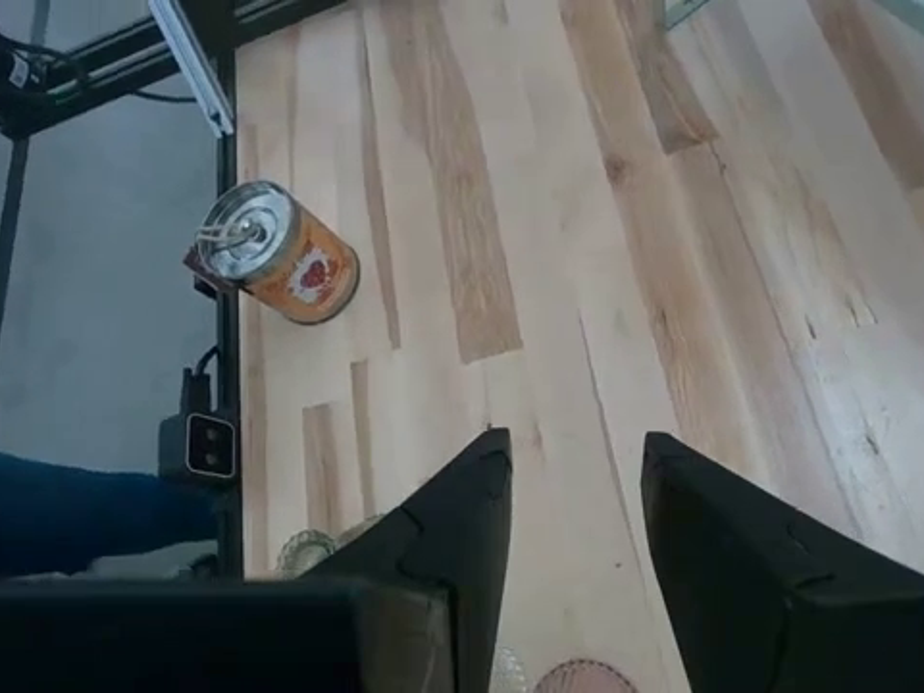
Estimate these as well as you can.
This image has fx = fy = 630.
The distance separating the orange tin at (272, 251) from the fingertips is 368 mm.
